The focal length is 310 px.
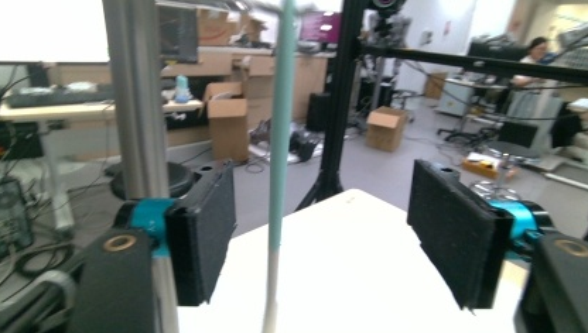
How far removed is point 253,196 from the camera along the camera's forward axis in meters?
1.927

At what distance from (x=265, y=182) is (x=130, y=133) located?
2001mm

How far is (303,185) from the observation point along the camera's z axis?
2175 millimetres

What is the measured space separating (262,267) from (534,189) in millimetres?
2776

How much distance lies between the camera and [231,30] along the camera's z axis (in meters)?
2.600

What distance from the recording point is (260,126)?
2.705 m

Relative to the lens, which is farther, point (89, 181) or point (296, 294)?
point (89, 181)

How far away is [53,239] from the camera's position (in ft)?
4.755

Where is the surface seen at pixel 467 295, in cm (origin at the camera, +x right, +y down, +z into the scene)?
(4.1, 3.1, 7.3)

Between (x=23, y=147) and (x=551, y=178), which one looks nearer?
(x=23, y=147)

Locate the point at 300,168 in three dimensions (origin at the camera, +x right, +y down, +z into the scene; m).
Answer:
(0.049, 0.016, 2.436)

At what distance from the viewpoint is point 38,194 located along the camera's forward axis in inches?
68.90

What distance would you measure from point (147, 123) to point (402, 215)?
0.713 meters

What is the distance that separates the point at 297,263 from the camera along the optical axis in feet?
1.805

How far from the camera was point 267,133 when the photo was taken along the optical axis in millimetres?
2585

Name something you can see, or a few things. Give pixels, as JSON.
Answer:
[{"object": "spatula", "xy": [280, 138]}]

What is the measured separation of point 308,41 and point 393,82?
3.675 ft

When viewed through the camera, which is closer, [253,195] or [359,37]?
[359,37]
